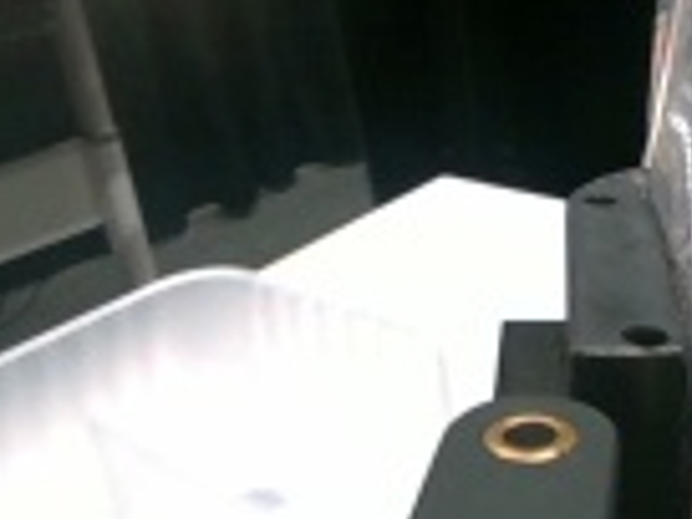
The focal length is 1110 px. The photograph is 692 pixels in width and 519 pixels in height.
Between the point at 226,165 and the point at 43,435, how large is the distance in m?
2.075

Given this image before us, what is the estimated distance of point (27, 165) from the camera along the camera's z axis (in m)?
1.851

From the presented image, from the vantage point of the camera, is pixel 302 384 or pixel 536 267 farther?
pixel 536 267

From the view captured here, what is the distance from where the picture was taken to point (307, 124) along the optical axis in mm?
2561

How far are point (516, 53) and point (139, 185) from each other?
3.463 feet

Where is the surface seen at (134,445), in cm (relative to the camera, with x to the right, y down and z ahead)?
(-6.6, 6.0, 38.1)

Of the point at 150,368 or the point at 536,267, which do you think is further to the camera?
the point at 536,267

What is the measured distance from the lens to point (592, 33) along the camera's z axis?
4.622 feet

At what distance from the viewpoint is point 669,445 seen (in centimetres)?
7.9

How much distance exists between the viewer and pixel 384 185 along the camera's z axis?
67.61 inches

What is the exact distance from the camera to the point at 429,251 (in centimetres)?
61.9

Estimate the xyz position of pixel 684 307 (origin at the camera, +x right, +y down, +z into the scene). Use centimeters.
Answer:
(2.7, 0.4, 8.7)

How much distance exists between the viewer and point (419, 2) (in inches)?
62.34

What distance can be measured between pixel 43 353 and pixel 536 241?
0.296 metres

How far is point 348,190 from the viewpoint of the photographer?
2580mm

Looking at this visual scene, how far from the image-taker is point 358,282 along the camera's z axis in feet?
1.980

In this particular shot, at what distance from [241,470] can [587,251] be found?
0.370 metres

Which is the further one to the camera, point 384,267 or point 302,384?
point 384,267

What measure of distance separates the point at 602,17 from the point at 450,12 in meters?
0.209

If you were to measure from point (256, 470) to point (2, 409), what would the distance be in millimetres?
99

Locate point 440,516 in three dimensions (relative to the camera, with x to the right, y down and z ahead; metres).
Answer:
(0.006, 0.015, 0.064)
